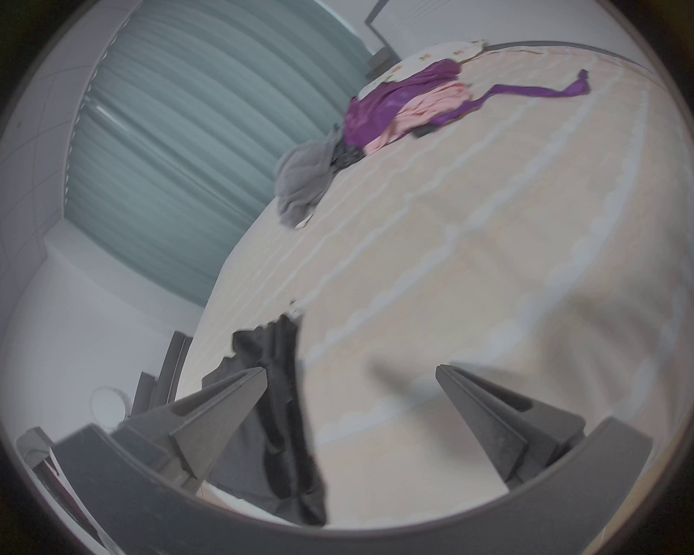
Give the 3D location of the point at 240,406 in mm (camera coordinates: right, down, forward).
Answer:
(-46, 56, 65)

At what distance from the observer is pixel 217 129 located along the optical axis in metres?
1.003

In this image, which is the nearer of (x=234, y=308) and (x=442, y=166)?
(x=442, y=166)

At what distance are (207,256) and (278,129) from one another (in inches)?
57.29

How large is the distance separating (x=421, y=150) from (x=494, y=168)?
0.129m

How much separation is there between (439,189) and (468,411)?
0.609 feet

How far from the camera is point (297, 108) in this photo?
105.2 centimetres

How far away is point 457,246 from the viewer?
128 millimetres

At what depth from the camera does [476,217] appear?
0.126 m

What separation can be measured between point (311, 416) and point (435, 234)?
189 millimetres

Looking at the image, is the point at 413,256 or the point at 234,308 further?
the point at 234,308

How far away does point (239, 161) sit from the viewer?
1.222 m

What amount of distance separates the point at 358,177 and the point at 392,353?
1.027ft

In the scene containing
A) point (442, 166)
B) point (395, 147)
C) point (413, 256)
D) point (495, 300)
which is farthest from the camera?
point (395, 147)

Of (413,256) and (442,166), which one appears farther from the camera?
(442,166)

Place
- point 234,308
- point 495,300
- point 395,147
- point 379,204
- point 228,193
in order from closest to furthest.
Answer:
point 495,300
point 379,204
point 395,147
point 234,308
point 228,193

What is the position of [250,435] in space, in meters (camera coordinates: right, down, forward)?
(-0.102, 0.168, 0.149)

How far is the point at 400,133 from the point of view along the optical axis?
0.297 metres

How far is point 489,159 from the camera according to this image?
0.454 feet

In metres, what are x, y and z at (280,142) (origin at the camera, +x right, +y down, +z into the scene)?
(-0.507, -1.039, 1.201)

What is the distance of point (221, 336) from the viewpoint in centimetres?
44.5

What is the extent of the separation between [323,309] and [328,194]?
0.939 ft

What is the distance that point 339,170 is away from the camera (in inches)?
16.98
